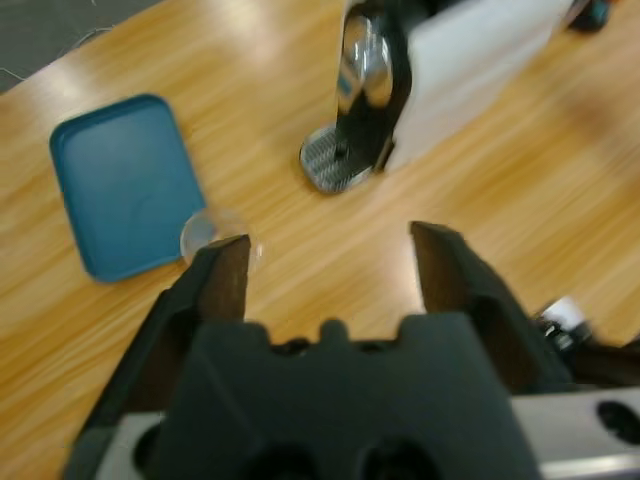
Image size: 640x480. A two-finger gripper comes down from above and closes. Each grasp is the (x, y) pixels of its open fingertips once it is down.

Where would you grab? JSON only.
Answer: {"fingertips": [[62, 212], [82, 205]]}

